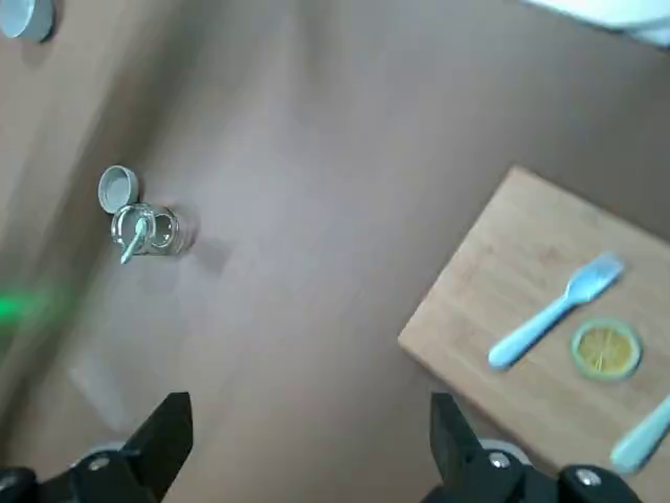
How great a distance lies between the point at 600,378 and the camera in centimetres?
40.1

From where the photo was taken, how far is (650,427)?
381 mm

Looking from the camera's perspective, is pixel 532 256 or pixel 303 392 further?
pixel 303 392

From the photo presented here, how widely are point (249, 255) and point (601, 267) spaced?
44.4cm

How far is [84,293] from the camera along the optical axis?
0.774 meters

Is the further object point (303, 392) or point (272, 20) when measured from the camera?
point (272, 20)

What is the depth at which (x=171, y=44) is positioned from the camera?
2.257 ft

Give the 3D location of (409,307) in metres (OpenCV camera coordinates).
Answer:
(0.090, 0.067, 0.499)

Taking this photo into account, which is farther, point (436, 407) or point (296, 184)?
point (296, 184)

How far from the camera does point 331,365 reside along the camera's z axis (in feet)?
1.784

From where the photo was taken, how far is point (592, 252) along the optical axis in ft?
1.337

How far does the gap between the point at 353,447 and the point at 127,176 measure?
58.5 cm

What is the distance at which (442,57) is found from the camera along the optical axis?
0.488 metres

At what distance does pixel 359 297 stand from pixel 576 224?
259 millimetres

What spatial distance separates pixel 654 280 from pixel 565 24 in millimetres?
282

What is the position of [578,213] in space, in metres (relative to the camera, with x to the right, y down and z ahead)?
(0.249, -0.041, 0.414)

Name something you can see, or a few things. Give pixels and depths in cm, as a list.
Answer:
- bottle (148, 231): 61.2 cm

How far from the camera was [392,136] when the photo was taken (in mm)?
514
